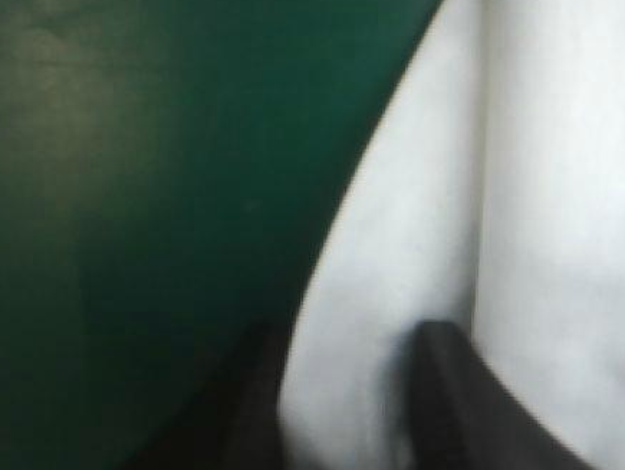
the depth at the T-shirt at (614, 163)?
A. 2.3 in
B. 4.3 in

B

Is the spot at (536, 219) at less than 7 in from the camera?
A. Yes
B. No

A

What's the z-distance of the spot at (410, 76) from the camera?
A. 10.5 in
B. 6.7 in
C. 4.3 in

C

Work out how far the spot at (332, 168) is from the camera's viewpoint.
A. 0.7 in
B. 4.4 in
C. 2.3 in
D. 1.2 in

B

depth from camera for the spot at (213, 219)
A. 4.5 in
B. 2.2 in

A

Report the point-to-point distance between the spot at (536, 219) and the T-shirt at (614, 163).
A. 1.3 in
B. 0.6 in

B

